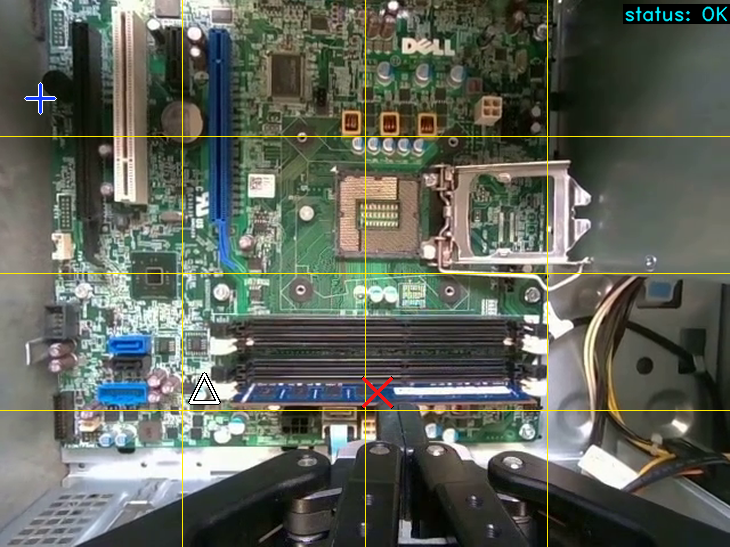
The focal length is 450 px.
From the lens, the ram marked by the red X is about 21.1 cm away.
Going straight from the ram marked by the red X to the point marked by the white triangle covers 8.8 cm.
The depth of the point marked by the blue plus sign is 21.3 cm.
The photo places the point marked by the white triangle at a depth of 22.6 cm.
